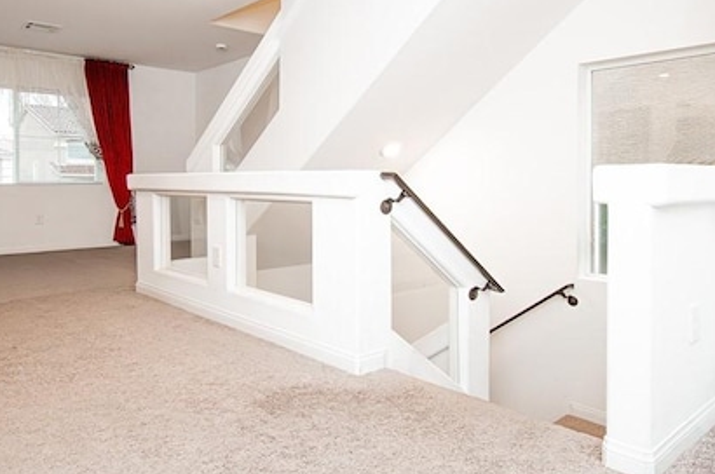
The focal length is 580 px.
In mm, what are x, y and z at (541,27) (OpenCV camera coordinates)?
(1332, -1551, 4330)

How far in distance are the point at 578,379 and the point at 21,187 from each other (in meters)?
6.33

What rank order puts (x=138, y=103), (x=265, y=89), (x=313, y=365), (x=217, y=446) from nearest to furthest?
1. (x=217, y=446)
2. (x=313, y=365)
3. (x=265, y=89)
4. (x=138, y=103)

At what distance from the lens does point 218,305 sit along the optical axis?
3593 mm

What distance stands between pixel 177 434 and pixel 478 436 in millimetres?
1073

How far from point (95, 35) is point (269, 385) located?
509cm

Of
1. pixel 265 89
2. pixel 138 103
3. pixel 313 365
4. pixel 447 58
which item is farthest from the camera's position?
pixel 138 103

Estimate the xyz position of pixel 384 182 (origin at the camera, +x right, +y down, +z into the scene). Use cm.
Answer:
(12, -26, 275)

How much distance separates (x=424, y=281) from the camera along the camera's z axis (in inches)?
136

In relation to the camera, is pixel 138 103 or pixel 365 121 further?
pixel 138 103

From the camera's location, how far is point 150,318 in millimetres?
3687

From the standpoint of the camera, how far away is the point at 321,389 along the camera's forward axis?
2562mm

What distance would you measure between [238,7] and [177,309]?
9.68ft

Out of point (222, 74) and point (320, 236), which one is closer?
point (320, 236)

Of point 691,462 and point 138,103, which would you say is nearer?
point 691,462

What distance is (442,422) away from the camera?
226 cm

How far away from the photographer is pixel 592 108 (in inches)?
177

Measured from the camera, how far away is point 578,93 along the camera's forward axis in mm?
4388

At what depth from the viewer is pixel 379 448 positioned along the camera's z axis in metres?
2.04

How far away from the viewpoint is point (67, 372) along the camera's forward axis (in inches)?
104

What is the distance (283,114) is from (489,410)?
2.93 metres

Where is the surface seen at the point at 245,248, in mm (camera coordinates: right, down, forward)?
(-703, 68, 3519)

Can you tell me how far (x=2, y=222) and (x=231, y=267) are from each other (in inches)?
184
